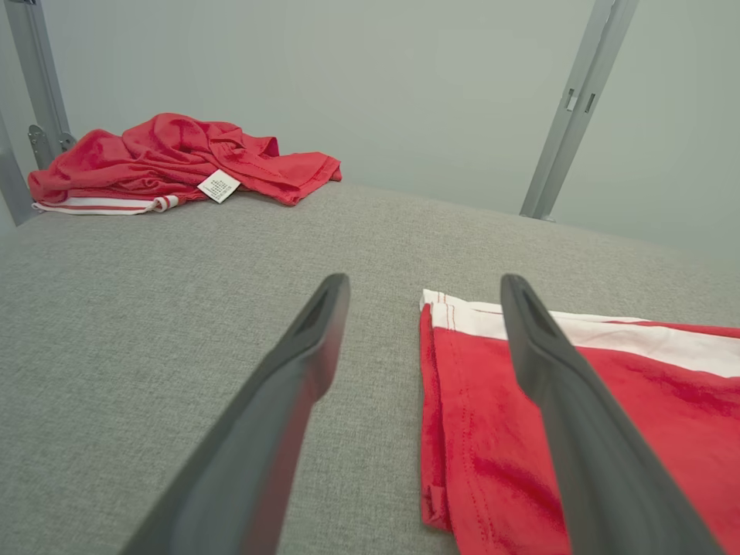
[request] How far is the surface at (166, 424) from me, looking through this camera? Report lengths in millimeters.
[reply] Approximately 204 millimeters.
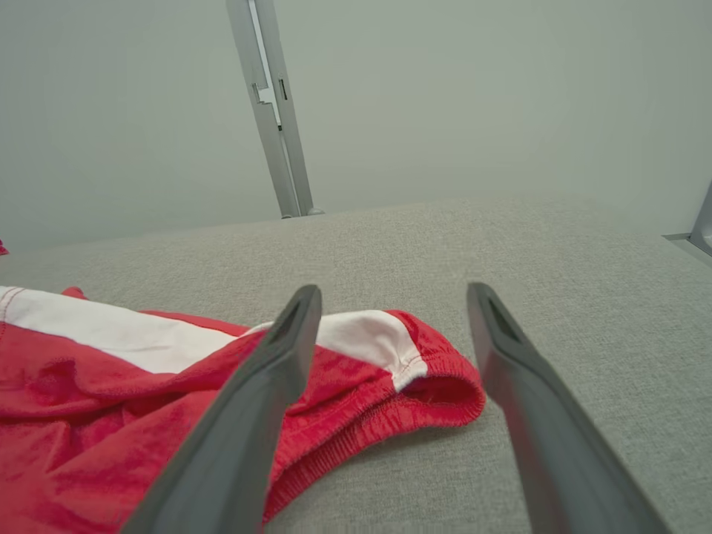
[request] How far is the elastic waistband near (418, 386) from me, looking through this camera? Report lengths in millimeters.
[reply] Approximately 198 millimeters.
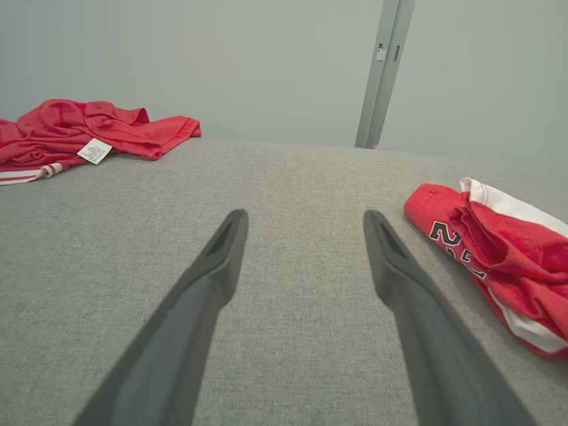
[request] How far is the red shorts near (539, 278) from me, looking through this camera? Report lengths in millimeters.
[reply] Approximately 200 millimeters.
